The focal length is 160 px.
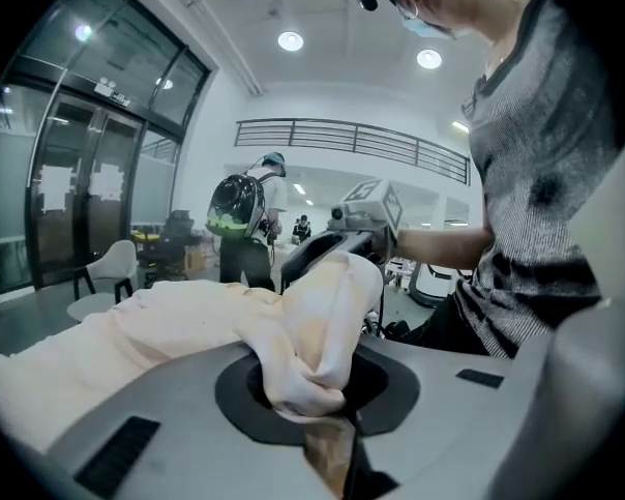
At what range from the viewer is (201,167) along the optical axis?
2.728 metres

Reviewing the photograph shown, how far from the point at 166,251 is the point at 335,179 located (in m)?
3.787

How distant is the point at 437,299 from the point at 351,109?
453.4cm

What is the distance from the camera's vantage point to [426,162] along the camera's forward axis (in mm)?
2937

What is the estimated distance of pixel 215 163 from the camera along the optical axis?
3092 mm

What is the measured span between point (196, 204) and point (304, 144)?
278.8 cm

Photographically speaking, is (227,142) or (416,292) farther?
(227,142)

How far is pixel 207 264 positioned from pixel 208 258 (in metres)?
0.123

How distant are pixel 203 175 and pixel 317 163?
2550 millimetres

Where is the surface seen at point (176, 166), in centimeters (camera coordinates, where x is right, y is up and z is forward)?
(-275.5, 172.1, 235.0)

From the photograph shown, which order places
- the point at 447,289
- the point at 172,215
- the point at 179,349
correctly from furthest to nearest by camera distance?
the point at 447,289 → the point at 172,215 → the point at 179,349

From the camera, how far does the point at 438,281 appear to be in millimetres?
2481

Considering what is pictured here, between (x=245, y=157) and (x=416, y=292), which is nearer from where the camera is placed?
(x=416, y=292)

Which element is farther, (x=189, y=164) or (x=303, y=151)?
(x=303, y=151)

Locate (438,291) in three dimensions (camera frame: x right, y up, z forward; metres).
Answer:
(2.404, -0.784, 2.471)

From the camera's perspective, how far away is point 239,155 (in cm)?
339.8

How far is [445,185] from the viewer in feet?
9.638

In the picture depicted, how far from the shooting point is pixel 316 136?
3.187 m

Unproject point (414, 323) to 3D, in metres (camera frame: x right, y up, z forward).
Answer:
(1.398, -1.003, 1.806)

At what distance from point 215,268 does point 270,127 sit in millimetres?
3560

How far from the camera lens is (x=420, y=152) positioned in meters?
2.922

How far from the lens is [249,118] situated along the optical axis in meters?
3.267

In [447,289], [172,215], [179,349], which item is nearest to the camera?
[179,349]
